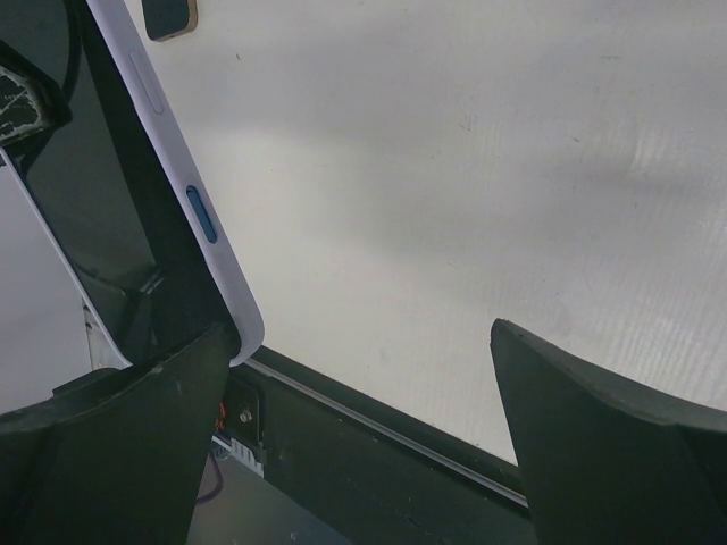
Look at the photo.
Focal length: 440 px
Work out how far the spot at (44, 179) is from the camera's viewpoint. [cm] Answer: 15.3 centimeters, roughly.
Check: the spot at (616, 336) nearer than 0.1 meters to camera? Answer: no
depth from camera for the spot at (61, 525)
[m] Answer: About 0.069 meters from the camera.
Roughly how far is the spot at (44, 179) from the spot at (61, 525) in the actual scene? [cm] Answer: Somewhere around 12.8 centimeters.
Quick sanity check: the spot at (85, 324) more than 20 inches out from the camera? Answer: yes
